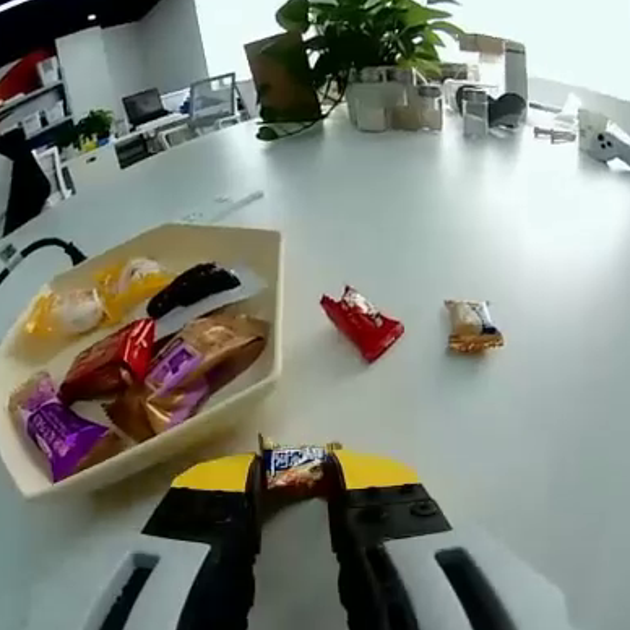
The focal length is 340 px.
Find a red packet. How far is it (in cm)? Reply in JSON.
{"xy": [361, 322], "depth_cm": 16.5}
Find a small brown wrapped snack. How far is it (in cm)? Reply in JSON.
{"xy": [297, 465], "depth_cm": 11.0}
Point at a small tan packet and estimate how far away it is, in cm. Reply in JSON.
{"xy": [471, 325], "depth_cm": 15.0}
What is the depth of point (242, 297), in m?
0.179
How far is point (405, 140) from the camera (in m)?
0.503
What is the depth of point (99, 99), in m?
3.344
